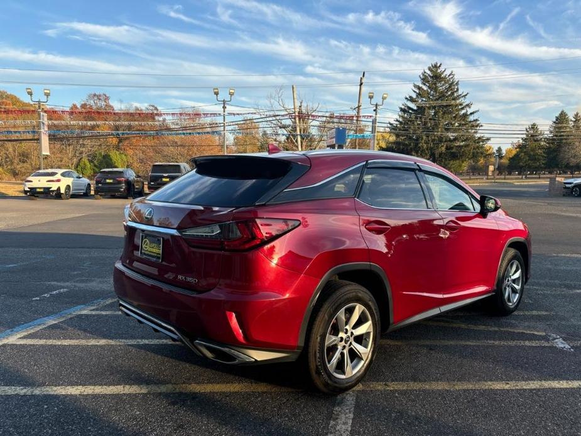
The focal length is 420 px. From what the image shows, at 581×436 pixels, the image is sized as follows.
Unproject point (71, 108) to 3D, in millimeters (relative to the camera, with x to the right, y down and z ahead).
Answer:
(-25604, -12802, 48938)

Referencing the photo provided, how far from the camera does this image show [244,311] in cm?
250

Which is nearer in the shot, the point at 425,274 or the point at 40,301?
the point at 425,274

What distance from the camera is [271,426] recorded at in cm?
258

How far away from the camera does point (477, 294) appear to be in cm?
411

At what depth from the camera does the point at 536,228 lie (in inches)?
455

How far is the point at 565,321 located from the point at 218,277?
390 cm

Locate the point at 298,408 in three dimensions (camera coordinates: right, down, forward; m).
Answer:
(0.05, 1.26, 2.77)

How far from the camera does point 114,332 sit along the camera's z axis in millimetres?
4070

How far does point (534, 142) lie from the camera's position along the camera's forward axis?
76.7 m

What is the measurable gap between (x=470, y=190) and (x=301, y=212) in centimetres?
239

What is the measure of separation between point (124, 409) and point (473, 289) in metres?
3.21

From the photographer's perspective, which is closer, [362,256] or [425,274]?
[362,256]

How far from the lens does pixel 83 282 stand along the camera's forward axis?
5848 mm

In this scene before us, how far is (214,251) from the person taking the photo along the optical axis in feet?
8.52

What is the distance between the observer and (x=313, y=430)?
2537 mm

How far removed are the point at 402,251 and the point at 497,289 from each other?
5.93 ft

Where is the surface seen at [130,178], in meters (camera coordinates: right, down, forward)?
(-9.30, -2.32, 24.33)

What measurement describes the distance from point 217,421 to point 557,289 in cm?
508

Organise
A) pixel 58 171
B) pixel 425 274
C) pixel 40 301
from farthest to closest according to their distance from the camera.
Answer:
pixel 58 171
pixel 40 301
pixel 425 274

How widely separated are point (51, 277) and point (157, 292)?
4098mm

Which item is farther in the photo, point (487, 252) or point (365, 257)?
point (487, 252)

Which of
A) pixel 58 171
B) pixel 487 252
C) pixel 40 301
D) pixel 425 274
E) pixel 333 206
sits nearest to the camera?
pixel 333 206
